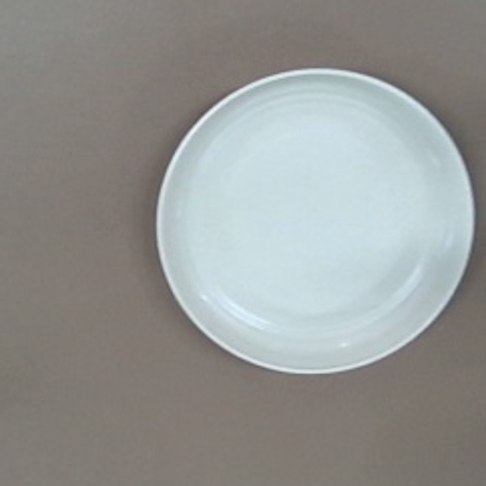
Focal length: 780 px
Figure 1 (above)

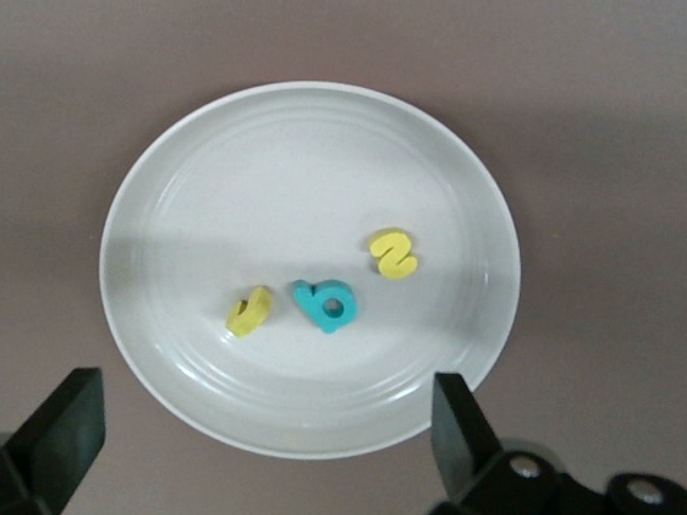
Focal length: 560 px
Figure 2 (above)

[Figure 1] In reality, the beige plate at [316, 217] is two hundred millimetres wide.
